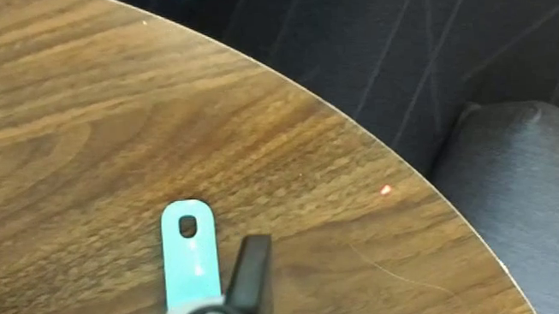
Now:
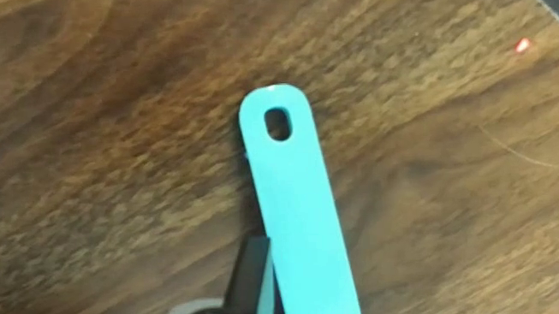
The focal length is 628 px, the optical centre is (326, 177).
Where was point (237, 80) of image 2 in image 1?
[165, 194]
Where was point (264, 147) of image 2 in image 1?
[175, 241]
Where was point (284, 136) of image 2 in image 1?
[191, 235]
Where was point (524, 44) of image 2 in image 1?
[387, 188]
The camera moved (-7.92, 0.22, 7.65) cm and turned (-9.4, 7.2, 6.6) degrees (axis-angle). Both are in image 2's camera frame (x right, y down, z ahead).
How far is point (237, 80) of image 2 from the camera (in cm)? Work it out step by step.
In image 1: (165, 194)
Lens distortion: small
Without the rotation = (165, 194) rotated by (9.4, -7.2, -6.6) degrees = (73, 113)
Shift in x = 73 - 237 = -164 px
Pixels from centre = 73 - 326 = -253 px
Depth = (focal length · move right - pixels from centre · move ahead) / shift = (628 · (-7.92) - (-253) · 7.65) / (-164) = (-4973.76 - (-1935.45)) / (-164) = -3038.31 / (-164) = 18.5 cm
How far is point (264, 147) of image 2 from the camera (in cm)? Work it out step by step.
In image 1: (175, 241)
Lens distortion: small
Without the rotation = (175, 241) rotated by (9.4, -7.2, -6.6) degrees = (92, 160)
Shift in x = 92 - 264 = -172 px
Pixels from centre = 92 - 326 = -234 px
Depth = (focal length · move right - pixels from centre · move ahead) / shift = (628 · (-7.92) - (-234) · 7.65) / (-172) = (-4973.76 - (-1790.1)) / (-172) = -3183.66 / (-172) = 18.5 cm
